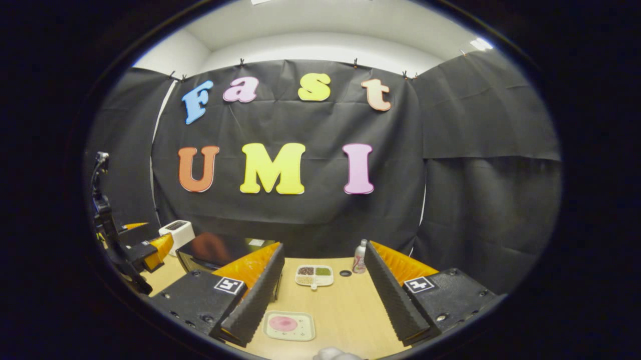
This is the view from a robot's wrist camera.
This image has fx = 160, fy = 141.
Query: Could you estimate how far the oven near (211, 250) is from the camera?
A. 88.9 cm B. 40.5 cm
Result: B.
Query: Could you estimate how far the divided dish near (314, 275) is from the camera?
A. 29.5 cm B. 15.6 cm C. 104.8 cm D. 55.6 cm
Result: D.
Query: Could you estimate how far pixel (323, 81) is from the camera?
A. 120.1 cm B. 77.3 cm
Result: B.
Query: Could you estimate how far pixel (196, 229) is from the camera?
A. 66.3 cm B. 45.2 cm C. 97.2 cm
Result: A.
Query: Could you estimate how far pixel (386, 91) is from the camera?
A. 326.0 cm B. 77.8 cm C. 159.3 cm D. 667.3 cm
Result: B.
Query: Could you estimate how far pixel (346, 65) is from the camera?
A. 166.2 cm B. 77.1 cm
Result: B.
